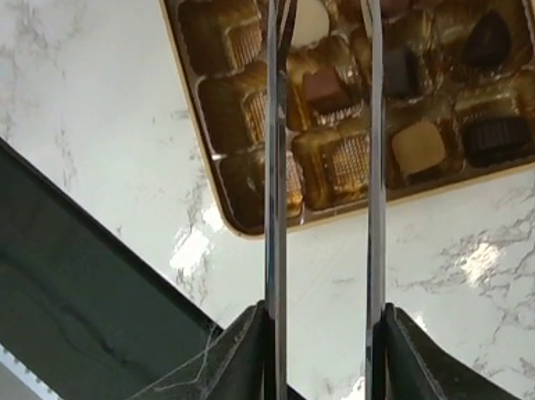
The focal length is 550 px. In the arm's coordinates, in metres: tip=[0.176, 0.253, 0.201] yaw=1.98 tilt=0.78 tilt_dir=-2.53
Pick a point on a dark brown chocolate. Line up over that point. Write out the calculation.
Dark brown chocolate: pixel (487, 47)
Where the gripper would land: (385, 243)
Gap right in the picture ≈ 0.055 m
Gap up in the picture ≈ 0.108 m
Picture right, in the arm's axes = (cos(yaw), sin(yaw)) = (cos(1.98), sin(1.98)) = (-0.398, 0.917)
Picture up, in the arm's axes = (-sin(yaw), cos(yaw)) = (-0.917, -0.398)
Move = gap right × picture right + gap up × picture up = 0.055 × (-0.398, 0.917) + 0.108 × (-0.917, -0.398) = (-0.121, 0.007) m
New position = tip + move = (0.176, 0.253) + (-0.121, 0.007) = (0.055, 0.260) m
Distance to move = √((-0.121)² + 0.007²) = 0.121 m
Lined up before moving (within 0.02 m)? 0.121 ≥ 0.02, so no
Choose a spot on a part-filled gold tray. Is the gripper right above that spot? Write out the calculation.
Part-filled gold tray: pixel (467, 78)
Where the gripper would land: (385, 243)
Gap right in the picture ≈ 0.045 m
Gap up in the picture ≈ 0.094 m
Picture right, in the arm's axes = (cos(yaw), sin(yaw)) = (cos(1.98), sin(1.98)) = (-0.398, 0.917)
Picture up, in the arm's axes = (-sin(yaw), cos(yaw)) = (-0.917, -0.398)
Move = gap right × picture right + gap up × picture up = 0.045 × (-0.398, 0.917) + 0.094 × (-0.917, -0.398) = (-0.104, 0.004) m
New position = tip + move = (0.176, 0.253) + (-0.104, 0.004) = (0.072, 0.257) m
Distance to move = √((-0.104)² + 0.004²) = 0.104 m
Lined up (within 0.02 m)? 0.104 ≥ 0.02, so no
